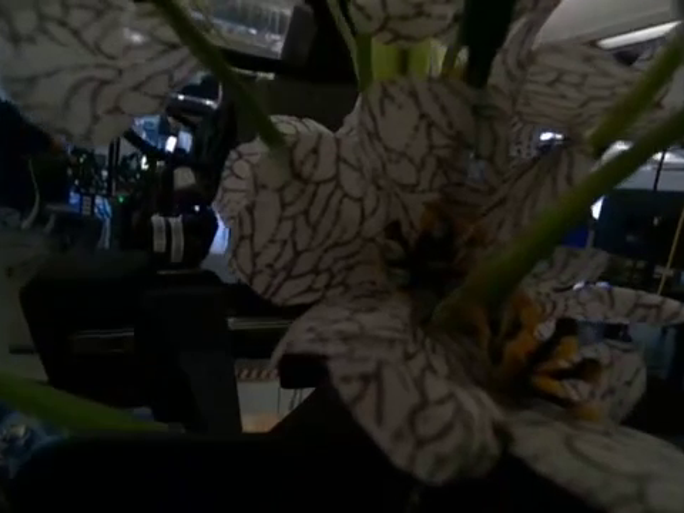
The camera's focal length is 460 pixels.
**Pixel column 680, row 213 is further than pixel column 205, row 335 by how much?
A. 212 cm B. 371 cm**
A

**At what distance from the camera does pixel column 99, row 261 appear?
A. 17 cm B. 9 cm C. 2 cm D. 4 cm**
A

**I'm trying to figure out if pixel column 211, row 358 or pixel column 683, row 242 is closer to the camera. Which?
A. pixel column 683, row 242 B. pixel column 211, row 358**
B

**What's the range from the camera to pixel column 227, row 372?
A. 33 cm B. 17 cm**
B

